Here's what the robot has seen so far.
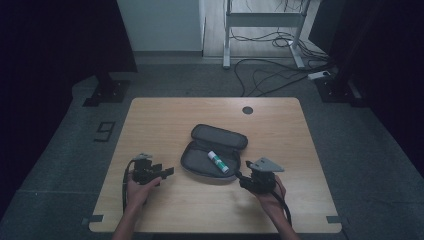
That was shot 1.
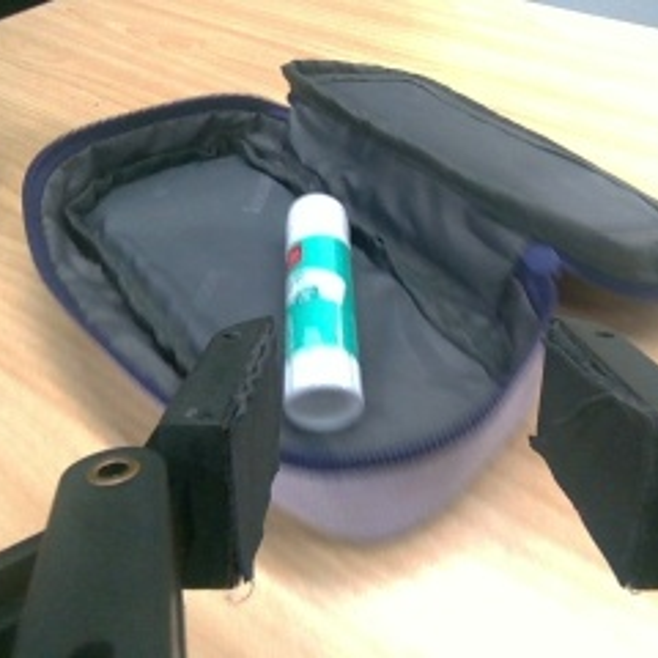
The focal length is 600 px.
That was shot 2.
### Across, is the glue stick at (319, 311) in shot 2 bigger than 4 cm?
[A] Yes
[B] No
[B] No

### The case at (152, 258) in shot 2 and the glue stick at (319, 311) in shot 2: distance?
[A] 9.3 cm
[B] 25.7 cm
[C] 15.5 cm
[A] 9.3 cm

